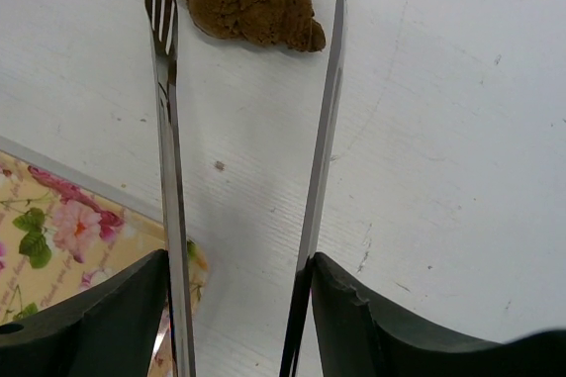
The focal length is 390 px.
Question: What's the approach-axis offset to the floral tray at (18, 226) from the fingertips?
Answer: 62 mm along the approach axis.

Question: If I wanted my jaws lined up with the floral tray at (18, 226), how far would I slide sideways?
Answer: Estimate: 139 mm left.

